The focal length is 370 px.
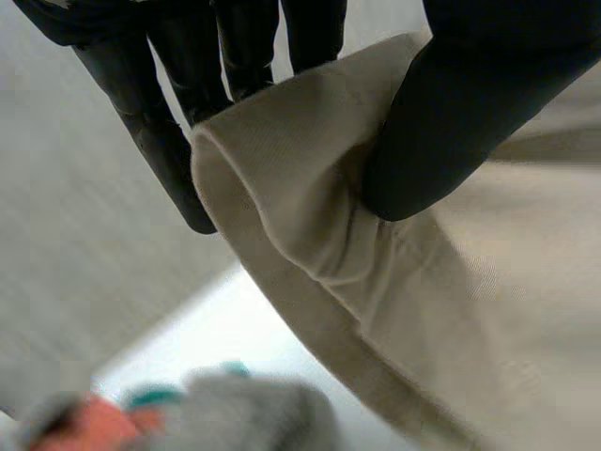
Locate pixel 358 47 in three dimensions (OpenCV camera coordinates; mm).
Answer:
(107, -342, 693)

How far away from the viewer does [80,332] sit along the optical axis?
0.584m

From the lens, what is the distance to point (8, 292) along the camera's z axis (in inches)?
20.75

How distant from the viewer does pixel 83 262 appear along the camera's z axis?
561 mm

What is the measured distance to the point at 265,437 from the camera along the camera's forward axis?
0.904 feet

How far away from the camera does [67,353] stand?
58.4cm

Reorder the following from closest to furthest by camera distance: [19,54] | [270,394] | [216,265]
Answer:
[270,394], [19,54], [216,265]

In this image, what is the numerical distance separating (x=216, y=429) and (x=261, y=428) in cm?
4.7

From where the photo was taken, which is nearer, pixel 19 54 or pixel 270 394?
pixel 270 394

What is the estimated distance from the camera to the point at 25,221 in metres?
0.515

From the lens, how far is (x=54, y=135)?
1.662ft

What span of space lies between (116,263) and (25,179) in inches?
6.69

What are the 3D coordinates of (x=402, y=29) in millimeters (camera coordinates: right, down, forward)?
(200, -394, 724)

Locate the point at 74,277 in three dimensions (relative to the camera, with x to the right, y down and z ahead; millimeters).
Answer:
(-348, 75, 561)

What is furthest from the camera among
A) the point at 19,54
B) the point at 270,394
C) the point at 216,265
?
the point at 216,265

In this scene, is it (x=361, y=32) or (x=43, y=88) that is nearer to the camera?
(x=43, y=88)

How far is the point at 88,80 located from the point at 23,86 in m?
0.077

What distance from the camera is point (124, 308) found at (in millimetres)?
604

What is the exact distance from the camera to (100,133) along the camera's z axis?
531 millimetres

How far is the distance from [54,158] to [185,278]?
26.6 centimetres

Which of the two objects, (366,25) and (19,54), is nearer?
(19,54)

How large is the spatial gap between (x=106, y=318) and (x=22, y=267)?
0.467 ft

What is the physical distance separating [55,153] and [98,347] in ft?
1.031
